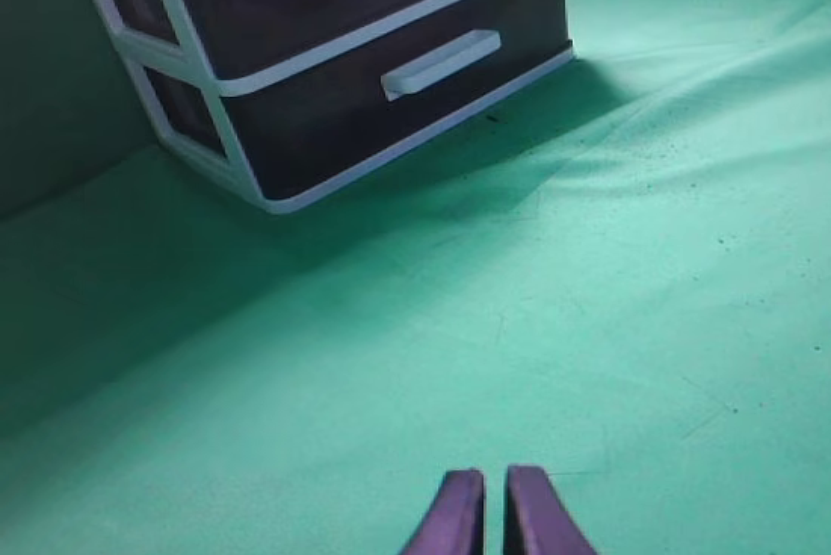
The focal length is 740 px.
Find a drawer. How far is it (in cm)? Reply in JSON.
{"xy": [318, 123], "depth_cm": 54.3}
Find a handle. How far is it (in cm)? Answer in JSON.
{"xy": [438, 65], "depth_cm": 56.6}
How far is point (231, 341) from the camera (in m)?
0.447
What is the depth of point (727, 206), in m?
0.468
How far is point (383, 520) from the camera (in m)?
0.327
